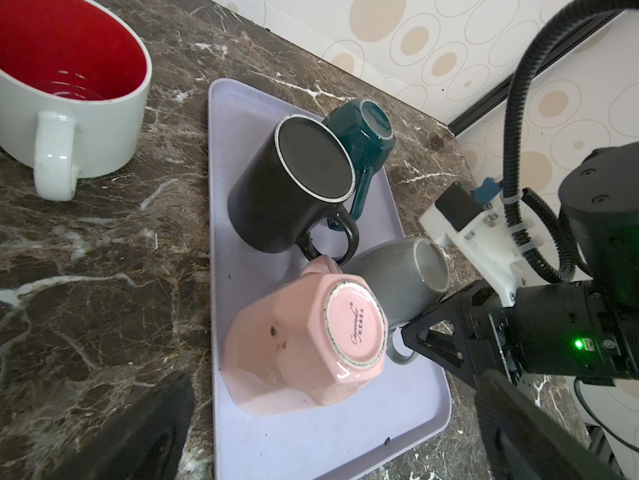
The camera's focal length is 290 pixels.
> Sweeping across the picture rightward, which of the handle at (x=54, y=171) or the pink faceted mug at (x=304, y=345) gets touched first? Format: JSON
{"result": "the handle"}
> In a Cartesian frame with y pointing up over the image, would subtracting the y of the grey glazed ceramic mug at (x=404, y=270) from the y of the black mug at (x=292, y=188) give a positive or negative number? Format: JSON
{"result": "positive"}
> Someone who gets it wrong says the handle is on which side of the gripper in the camera view, left or right? Format: JSON
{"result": "right"}
> Keeping the grey glazed ceramic mug at (x=404, y=270) visible while masking the pink faceted mug at (x=304, y=345), from which side of the image should a card slide in: right or left? Format: JSON
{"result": "left"}
> Should a gripper that must stay clear of the pale mug at (x=57, y=59) avoid moving right from the grey glazed ceramic mug at (x=404, y=270), as seen by the camera? Format: JSON
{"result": "no"}
> Is it correct to say that the handle sits nearer to the camera than the grey glazed ceramic mug at (x=404, y=270)? Format: JSON
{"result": "yes"}
